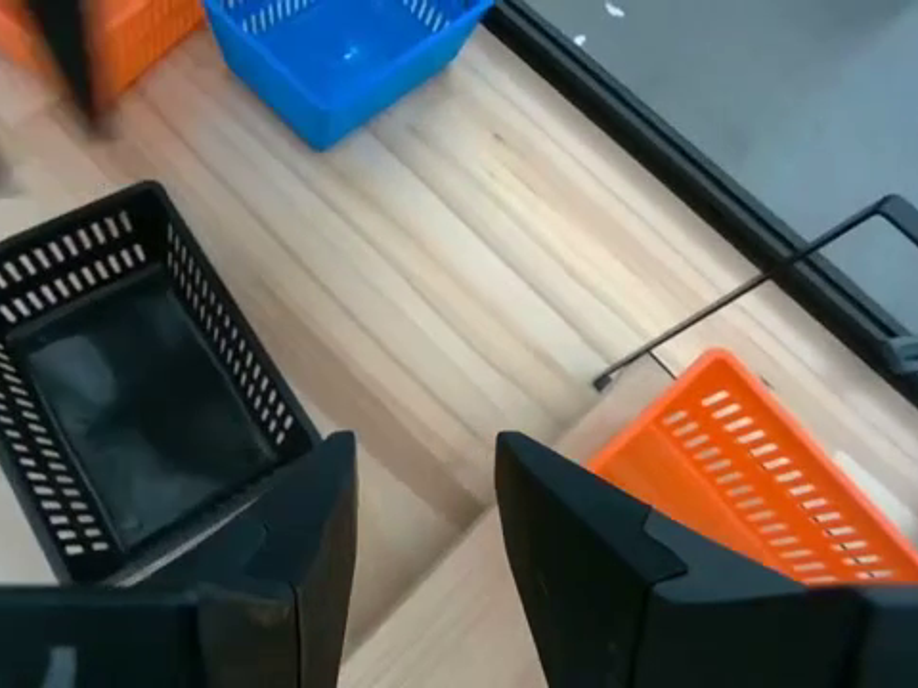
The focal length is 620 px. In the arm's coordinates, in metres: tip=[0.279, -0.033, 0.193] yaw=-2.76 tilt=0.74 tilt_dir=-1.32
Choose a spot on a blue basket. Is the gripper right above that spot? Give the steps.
Blue basket: pixel (331, 56)
Spot straight below the gripper: (348, 542)
Error right in the picture ≈ -0.019 m
Error up in the picture ≈ 0.307 m
Picture right, in the arm's axes = (cos(yaw), sin(yaw)) = (cos(-2.76), sin(-2.76)) = (-0.928, -0.372)
Picture up, in the arm's axes = (-sin(yaw), cos(yaw)) = (0.372, -0.928)
Move = error right × picture right + error up × picture up = -0.019 × (-0.928, -0.372) + 0.307 × (0.372, -0.928) = (0.132, -0.278) m
Goal = tip + move = (0.279, -0.033) + (0.132, -0.278) = (0.411, -0.311) m
Length of the move = √(0.132² + (-0.278)²) = 0.308 m
Lined up (within 0.02 m)? 0.308 ≥ 0.02, so no
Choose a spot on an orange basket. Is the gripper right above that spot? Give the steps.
Orange basket: pixel (714, 457)
Spot straight below the gripper: (348, 542)
Error right in the picture ≈ 0.165 m
Error up in the picture ≈ 0.036 m
Picture right, in the arm's axes = (cos(yaw), sin(yaw)) = (cos(-2.76), sin(-2.76)) = (-0.928, -0.372)
Picture up, in the arm's axes = (-sin(yaw), cos(yaw)) = (0.372, -0.928)
Move = error right × picture right + error up × picture up = 0.165 × (-0.928, -0.372) + 0.036 × (0.372, -0.928) = (-0.140, -0.095) m
Goal = tip + move = (0.279, -0.033) + (-0.140, -0.095) = (0.139, -0.128) m
Length of the move = √((-0.140)² + (-0.095)²) = 0.169 m
Lined up (within 0.02 m)? 0.169 ≥ 0.02, so no
